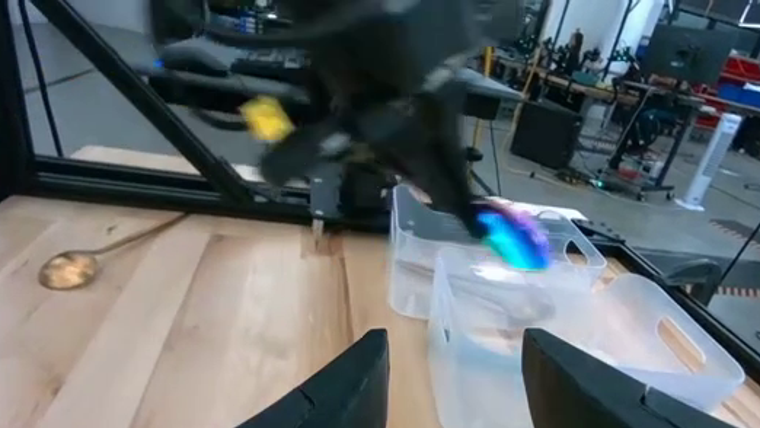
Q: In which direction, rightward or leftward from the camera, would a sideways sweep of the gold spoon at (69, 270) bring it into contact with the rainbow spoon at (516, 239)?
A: rightward
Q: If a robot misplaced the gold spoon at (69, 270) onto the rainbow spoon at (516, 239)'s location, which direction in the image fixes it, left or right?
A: left
